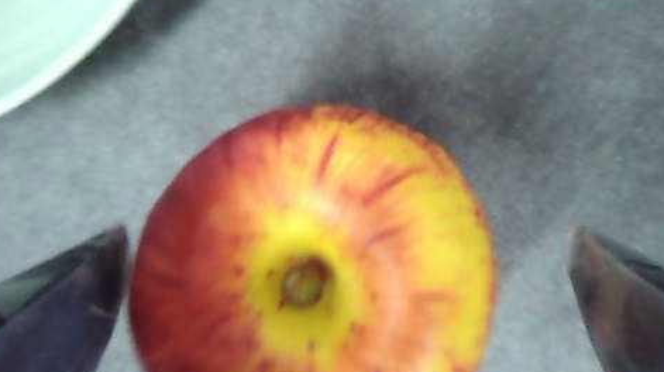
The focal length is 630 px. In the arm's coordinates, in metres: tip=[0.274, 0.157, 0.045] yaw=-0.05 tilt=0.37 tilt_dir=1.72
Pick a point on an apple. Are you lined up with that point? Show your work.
Apple: pixel (315, 276)
Spot straight below the gripper: (353, 243)
Error right in the picture ≈ -0.006 m
Error up in the picture ≈ -0.002 m
Picture right, in the arm's axes = (cos(yaw), sin(yaw)) = (cos(-0.05), sin(-0.05)) = (0.999, -0.050)
Picture up, in the arm's axes = (-sin(yaw), cos(yaw)) = (0.050, 0.999)
Move = error right · picture right + error up · picture up = -0.006 · (0.999, -0.050) + (-0.002) · (0.050, 0.999) = (-0.006, -0.002) m
Goal = tip + move = (0.274, 0.157) + (-0.006, -0.002) = (0.268, 0.155) m
Length of the move = √((-0.006)² + (-0.002)²) = 0.006 m
Lined up (within 0.02 m)? 0.006 < 0.02, so yes
